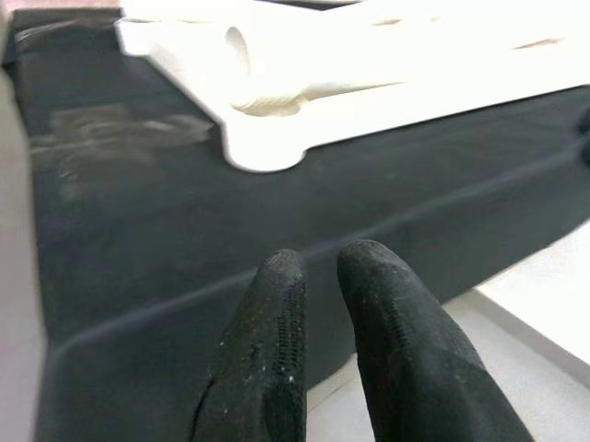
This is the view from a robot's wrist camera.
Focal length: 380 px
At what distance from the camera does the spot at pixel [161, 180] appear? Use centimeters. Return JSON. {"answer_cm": 23.3}
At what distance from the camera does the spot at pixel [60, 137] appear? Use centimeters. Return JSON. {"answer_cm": 27.7}
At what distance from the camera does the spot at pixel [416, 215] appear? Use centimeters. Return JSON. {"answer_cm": 22.3}
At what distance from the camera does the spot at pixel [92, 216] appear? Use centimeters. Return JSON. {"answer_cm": 20.4}
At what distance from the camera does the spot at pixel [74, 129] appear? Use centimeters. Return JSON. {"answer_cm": 28.8}
